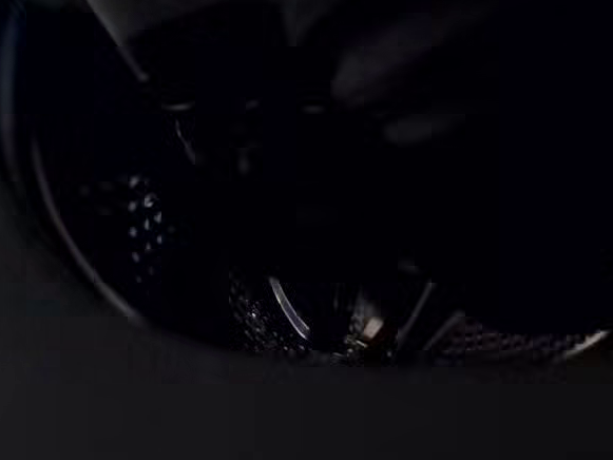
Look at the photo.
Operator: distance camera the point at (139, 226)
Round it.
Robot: It's about 0.06 m away.
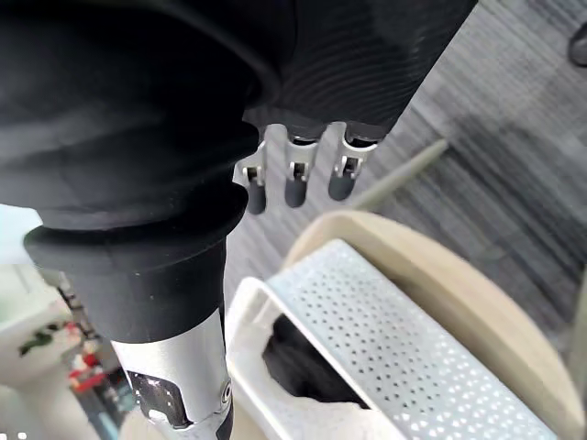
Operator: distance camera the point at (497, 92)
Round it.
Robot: It's about 0.50 m away.
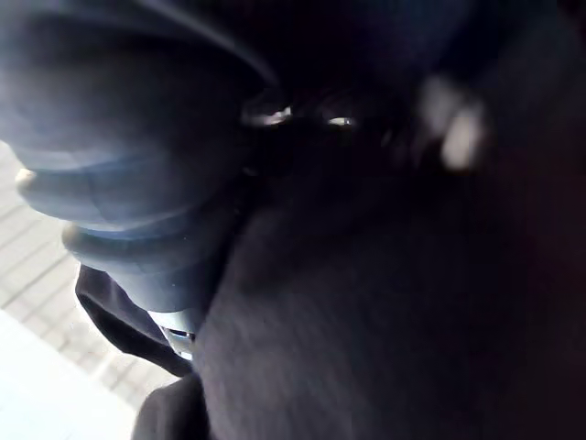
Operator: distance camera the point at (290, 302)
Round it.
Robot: It's about 0.07 m away.
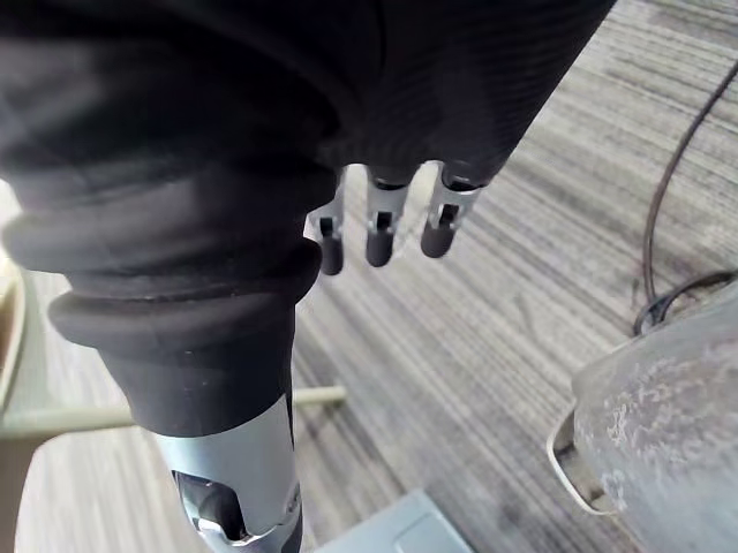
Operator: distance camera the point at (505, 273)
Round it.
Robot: It's about 0.43 m away.
